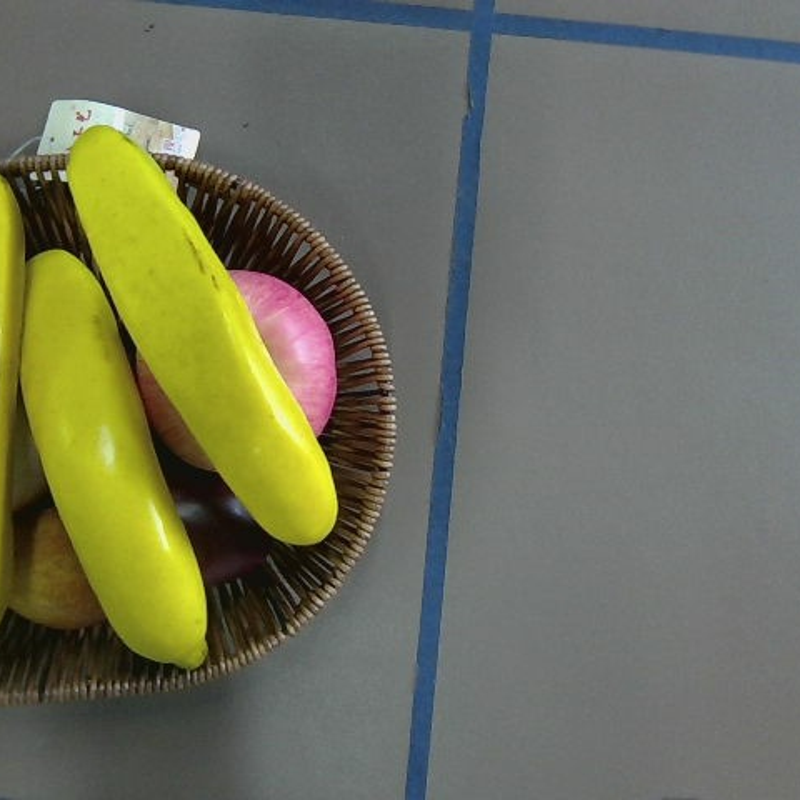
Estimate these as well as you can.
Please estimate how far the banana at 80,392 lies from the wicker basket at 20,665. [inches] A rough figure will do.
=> approx 5 inches
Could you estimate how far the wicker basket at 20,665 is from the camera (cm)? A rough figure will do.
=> 33 centimetres, roughly.
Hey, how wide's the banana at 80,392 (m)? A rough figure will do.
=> Approximately 0.04 metres.
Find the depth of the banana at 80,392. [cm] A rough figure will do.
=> I'd estimate 27 centimetres.
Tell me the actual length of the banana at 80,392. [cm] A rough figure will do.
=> Roughly 17 centimetres.
